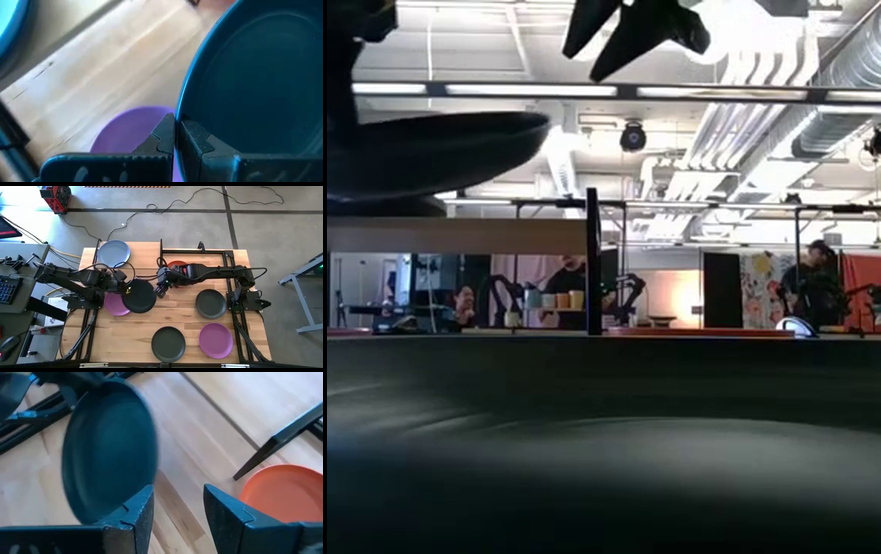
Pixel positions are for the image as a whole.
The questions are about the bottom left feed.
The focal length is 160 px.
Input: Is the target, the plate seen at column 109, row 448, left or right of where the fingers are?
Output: left
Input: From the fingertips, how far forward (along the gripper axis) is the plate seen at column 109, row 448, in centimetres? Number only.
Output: 12.4
